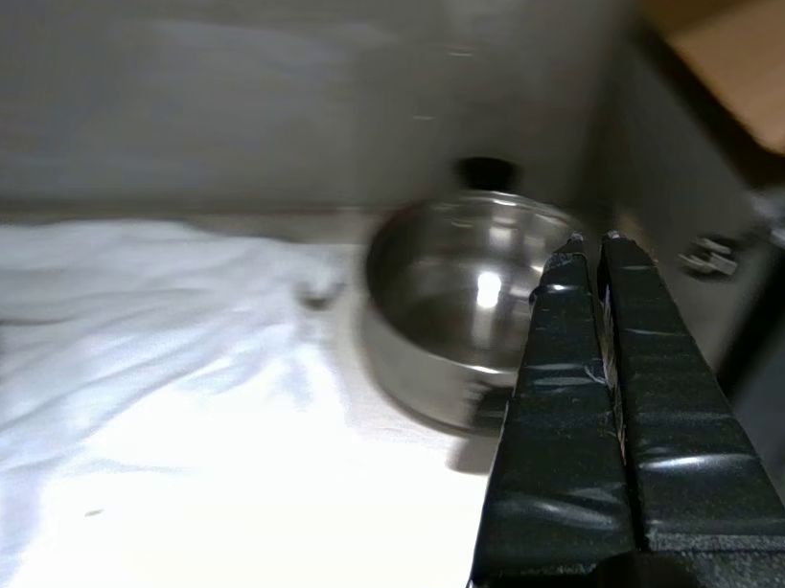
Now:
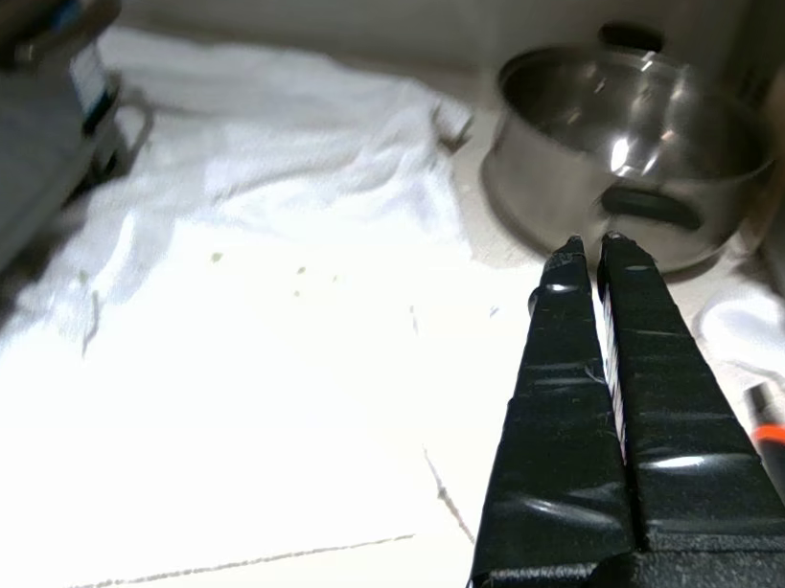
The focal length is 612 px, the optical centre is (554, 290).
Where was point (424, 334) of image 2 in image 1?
[320, 556]
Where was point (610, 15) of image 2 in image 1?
[462, 150]
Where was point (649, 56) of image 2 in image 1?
[508, 198]
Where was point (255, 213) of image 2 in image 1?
[130, 443]
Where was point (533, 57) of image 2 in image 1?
[396, 223]
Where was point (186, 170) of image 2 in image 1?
[47, 414]
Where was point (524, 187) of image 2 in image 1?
[399, 372]
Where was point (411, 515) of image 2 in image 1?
out of view
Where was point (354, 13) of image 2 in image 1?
[202, 172]
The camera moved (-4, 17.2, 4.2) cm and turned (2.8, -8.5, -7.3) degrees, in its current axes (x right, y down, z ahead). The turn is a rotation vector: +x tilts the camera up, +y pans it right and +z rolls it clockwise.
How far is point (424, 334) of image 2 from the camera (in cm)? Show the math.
Same point in image 1: (320, 556)
Lens distortion: small
Without the rotation = (320, 556) rotated by (-2.8, 8.5, 7.3) degrees = (383, 553)
Shift in y = 553 − 334 = 219 px
Pixels from centre = 553 − 290 = 263 px
Depth = (focal length × move down − pixels from centre × move ahead) / shift = (612 × 17.2 − 263 × 4.2) / 219 = (10526.4 − 1104.6) / 219 = 9421.8 / 219 = 43.0 cm
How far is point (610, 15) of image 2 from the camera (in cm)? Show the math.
Same point in image 1: (462, 150)
Lens distortion: small
Without the rotation = (462, 150) rotated by (-2.8, 8.5, 7.3) degrees = (570, 178)
Shift in y = 178 − 15 = 163 px
Pixels from centre = 178 − 290 = -112 px
Depth = (focal length × move down − pixels from centre × move ahead) / shift = (612 × 17.2 − (-112) × 4.2) / 163 = (10526.4 − (-470.4)) / 163 = 10996.8 / 163 = 67.5 cm
